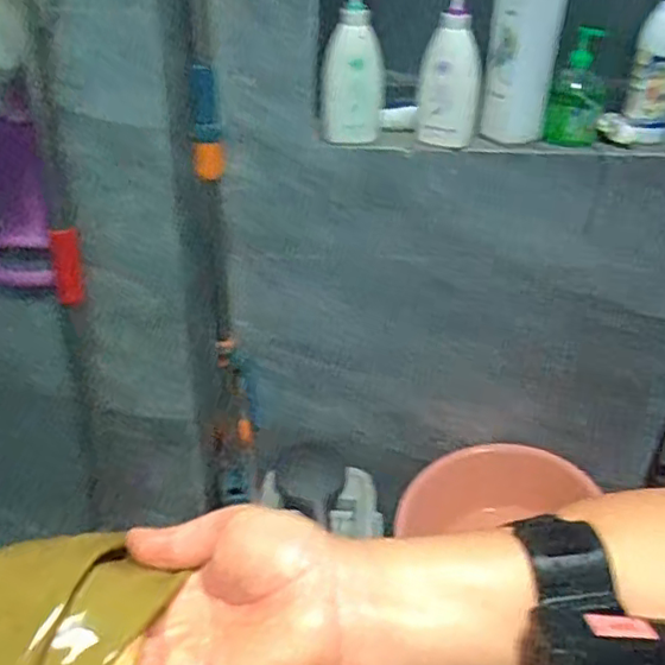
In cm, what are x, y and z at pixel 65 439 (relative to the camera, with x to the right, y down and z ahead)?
(-35.3, 14.1, 93.3)

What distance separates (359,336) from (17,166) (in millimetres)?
646

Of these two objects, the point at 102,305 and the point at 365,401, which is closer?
the point at 102,305

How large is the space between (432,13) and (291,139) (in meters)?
0.257

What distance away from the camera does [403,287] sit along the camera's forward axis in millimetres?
1124

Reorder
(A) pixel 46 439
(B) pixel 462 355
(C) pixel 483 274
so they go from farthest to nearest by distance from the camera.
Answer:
(B) pixel 462 355 → (C) pixel 483 274 → (A) pixel 46 439

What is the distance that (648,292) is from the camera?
112.7 cm

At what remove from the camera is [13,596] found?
294 millimetres

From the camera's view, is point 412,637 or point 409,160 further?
point 409,160

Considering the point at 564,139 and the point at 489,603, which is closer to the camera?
the point at 489,603

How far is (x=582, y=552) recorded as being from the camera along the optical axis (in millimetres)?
303

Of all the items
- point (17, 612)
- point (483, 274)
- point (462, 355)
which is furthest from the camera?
point (462, 355)

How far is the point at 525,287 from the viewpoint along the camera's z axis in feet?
3.662

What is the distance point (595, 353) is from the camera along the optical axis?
3.983 ft

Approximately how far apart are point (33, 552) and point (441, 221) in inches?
31.99

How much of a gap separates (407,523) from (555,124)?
2.523ft

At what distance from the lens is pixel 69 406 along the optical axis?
0.912 meters

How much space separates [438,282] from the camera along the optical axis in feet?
3.652

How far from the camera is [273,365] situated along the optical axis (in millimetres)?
1216

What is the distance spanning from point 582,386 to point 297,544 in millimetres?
1057

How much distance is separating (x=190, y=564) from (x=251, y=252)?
0.792 m

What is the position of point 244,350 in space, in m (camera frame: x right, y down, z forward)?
(-0.153, 0.031, 1.199)

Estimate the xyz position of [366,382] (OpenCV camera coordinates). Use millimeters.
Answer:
(62, 91, 1250)
